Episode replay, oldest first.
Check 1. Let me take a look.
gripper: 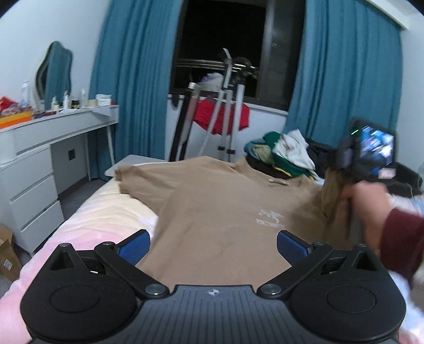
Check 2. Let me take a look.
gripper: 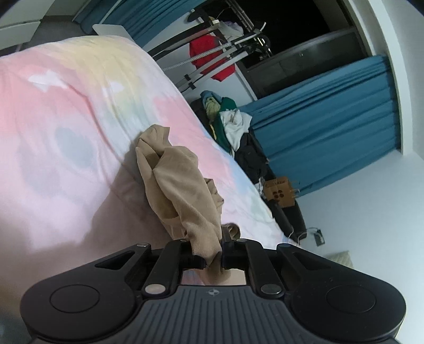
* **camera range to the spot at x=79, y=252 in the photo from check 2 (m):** 0.19
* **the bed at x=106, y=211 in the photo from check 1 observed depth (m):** 0.35
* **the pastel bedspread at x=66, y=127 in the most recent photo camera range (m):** 0.23
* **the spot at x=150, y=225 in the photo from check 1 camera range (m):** 0.33
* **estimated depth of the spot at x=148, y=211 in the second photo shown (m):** 0.33
